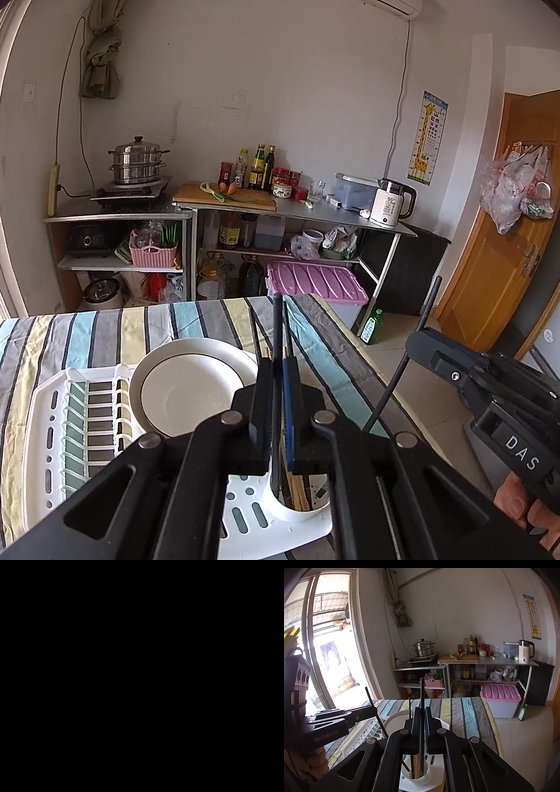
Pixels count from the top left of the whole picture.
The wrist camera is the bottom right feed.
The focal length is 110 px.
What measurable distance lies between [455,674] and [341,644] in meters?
2.87

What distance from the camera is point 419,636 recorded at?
1.53 metres

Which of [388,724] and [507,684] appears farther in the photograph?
[507,684]

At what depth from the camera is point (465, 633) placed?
1.22m

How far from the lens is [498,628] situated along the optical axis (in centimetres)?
97.9

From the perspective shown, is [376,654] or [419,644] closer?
[376,654]

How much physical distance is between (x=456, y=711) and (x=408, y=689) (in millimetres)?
1290

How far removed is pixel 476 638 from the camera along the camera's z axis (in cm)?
115.8

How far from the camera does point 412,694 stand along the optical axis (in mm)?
1625

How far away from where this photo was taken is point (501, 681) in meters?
1.09

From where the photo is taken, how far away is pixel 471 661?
95.0 cm

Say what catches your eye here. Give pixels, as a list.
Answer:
- cup [420, 781]
- window [327, 645]

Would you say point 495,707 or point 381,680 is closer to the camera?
point 495,707

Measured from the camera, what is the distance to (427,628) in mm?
1416

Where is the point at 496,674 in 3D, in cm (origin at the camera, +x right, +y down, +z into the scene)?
(96.1, -11.3, 112.3)

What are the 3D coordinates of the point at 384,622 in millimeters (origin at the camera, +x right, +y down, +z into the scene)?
(-492, -816, 1186)

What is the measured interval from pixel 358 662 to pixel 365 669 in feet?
0.54

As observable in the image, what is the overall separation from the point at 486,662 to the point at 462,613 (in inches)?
30.69
